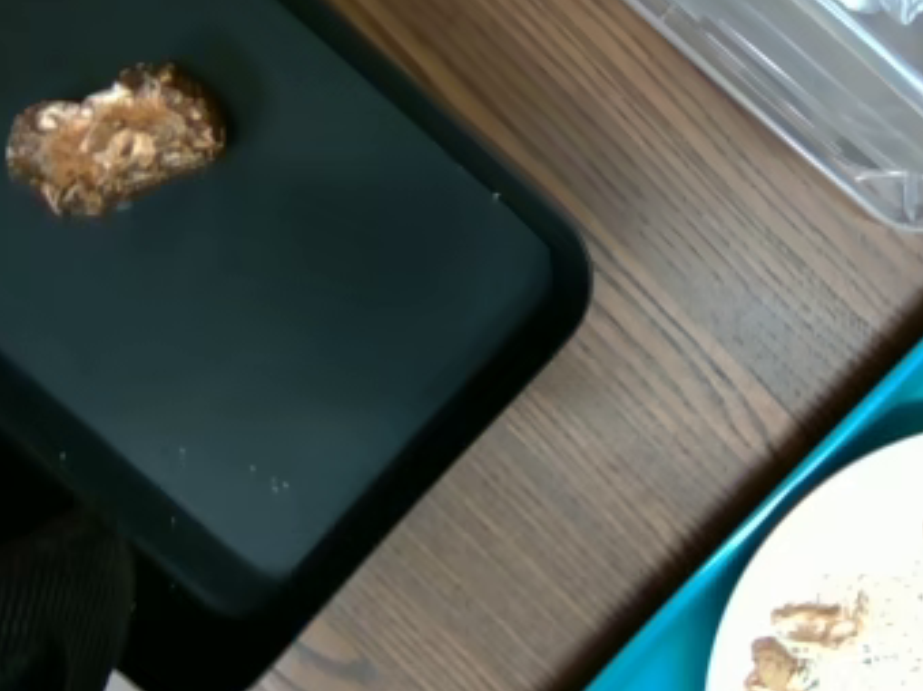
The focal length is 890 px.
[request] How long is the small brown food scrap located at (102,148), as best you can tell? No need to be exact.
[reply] 64 mm.
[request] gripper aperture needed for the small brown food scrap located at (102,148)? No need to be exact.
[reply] 31 mm.
